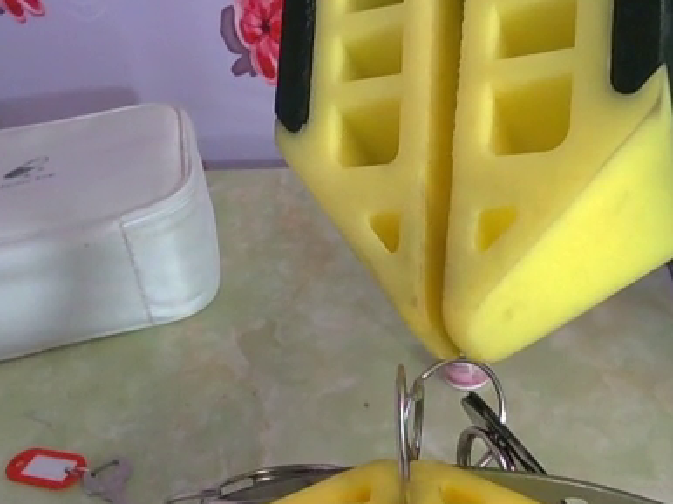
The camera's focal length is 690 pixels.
[request] whats the distance gripper tips -> the red plastic tag
[centimetres] Roughly is fine. Tell me briefly.
[reply] approx 36 centimeters
[request] What's the distance to the white case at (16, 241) from the camera position (centimetres)? Roughly is fine. Tell me briefly.
[reply] 44 centimeters from the camera.
[request] Which way is the white case from the fingertips, left or right, and how far (centimetres)? Roughly is fine. Answer in a sentence.
[reply] I'd say 25 centimeters left.
